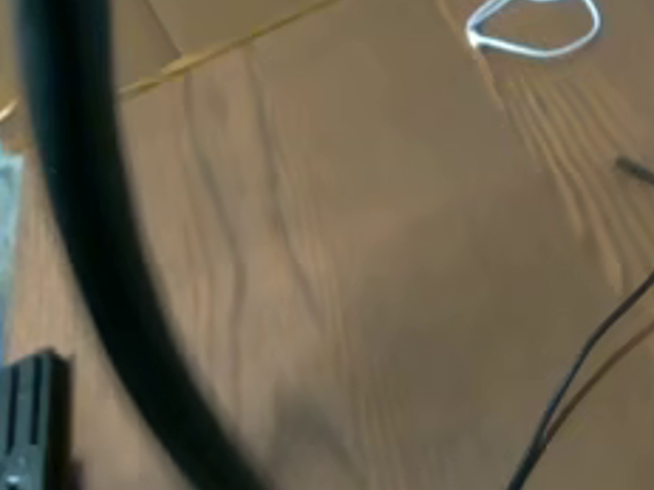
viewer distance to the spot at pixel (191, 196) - 80.7 centimetres
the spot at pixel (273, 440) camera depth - 58.0 centimetres
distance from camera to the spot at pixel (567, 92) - 70.2 centimetres
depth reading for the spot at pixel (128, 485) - 60.2 centimetres
